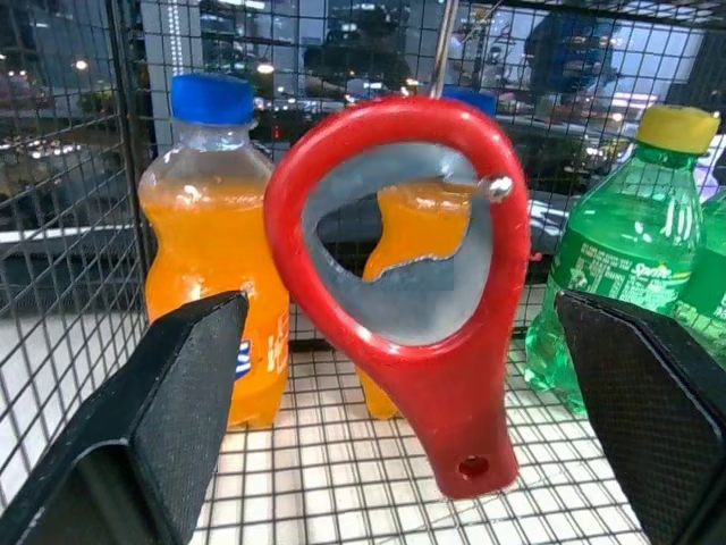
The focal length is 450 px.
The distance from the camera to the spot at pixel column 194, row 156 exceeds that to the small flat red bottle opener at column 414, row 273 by 82 millimeters.
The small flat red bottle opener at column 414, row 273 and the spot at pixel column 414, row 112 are 31 millimeters apart.
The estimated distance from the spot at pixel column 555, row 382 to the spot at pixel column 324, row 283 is 228 millimeters.
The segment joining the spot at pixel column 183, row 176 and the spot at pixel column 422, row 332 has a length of 123 millimeters.
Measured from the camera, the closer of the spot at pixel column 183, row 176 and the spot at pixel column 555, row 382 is the spot at pixel column 183, row 176.
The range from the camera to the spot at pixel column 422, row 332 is 86 millimeters.
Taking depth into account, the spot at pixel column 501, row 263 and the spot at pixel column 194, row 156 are 135 millimeters apart.
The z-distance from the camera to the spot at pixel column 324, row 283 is 83 millimeters.
